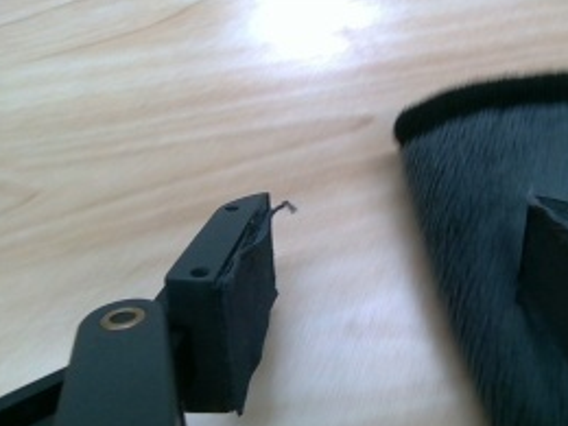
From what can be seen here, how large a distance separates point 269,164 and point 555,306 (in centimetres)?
8.2

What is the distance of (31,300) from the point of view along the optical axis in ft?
0.39

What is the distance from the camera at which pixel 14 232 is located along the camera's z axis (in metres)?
0.13

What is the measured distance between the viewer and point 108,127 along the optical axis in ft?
0.47

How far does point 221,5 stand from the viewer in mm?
167

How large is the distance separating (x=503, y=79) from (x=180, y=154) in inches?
3.72

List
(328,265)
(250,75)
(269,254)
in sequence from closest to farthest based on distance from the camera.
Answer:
(269,254)
(328,265)
(250,75)

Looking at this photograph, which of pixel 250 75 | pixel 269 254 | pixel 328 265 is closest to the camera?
pixel 269 254

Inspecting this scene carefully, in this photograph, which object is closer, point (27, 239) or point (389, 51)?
point (27, 239)

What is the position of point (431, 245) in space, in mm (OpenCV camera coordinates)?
(34, 8, 106)

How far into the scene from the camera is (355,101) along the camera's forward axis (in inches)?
5.67

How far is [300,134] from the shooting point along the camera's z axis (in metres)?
0.14

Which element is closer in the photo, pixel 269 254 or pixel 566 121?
pixel 269 254

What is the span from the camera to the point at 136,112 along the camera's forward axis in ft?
0.47

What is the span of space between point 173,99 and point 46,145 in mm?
36

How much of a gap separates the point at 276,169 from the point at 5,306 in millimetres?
72

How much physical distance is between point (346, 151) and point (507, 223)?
5.2 centimetres

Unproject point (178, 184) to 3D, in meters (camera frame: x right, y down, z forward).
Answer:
(-0.028, -0.008, 0.132)

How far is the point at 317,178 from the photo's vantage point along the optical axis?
5.16 inches

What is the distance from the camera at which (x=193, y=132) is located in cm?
14.0

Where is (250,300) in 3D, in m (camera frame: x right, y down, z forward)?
(-0.005, 0.014, 0.079)

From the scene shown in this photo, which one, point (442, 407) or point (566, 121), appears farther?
point (566, 121)
